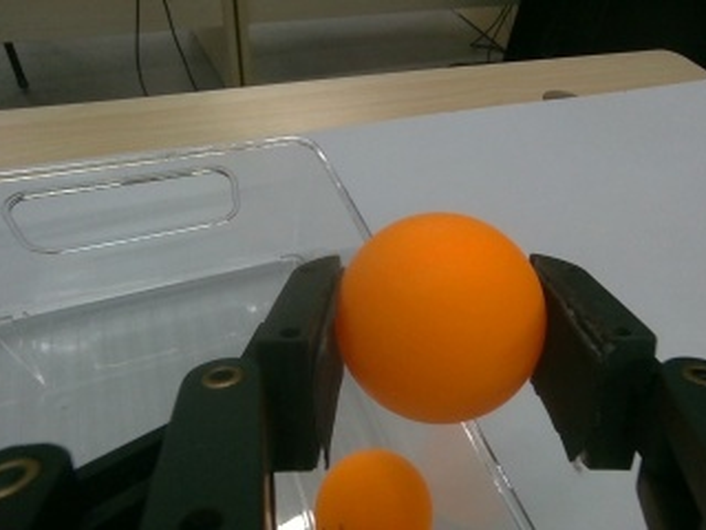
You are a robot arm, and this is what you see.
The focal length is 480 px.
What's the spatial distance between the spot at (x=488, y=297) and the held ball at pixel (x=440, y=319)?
0.8 centimeters
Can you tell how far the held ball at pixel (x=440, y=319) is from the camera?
7.0 centimeters
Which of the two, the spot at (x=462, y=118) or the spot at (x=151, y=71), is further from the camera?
The spot at (x=151, y=71)
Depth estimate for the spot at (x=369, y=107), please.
41.8 centimeters
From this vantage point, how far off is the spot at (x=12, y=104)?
140.1 centimeters
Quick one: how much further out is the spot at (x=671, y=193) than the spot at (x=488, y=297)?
27.5 centimeters
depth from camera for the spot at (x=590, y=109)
41.1 centimeters
